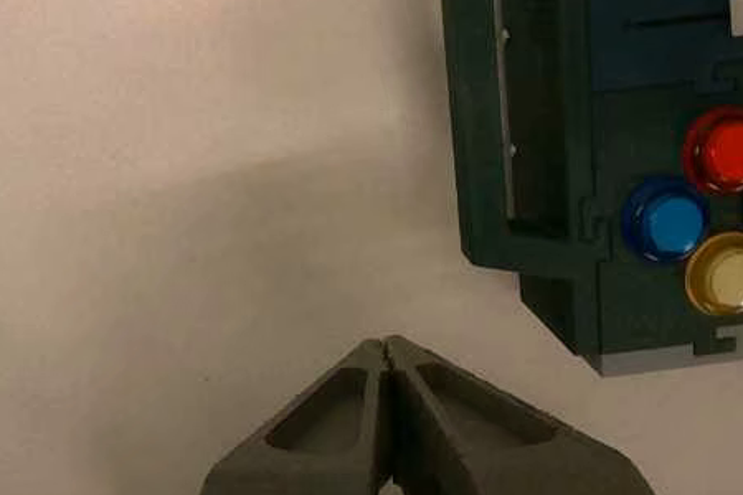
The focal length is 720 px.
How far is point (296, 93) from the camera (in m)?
0.338
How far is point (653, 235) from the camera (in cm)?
25.7
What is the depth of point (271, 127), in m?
0.341
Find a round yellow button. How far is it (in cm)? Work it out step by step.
Pixel: (727, 269)
Opposite edges: (728, 233), (728, 314)
Span in the image = 314 - 233 = 81 px
True span ≈ 3.1 cm
Distance from the camera = focal length × true span / span in the image = 720 × 3.1 / 81 = 27.6 cm
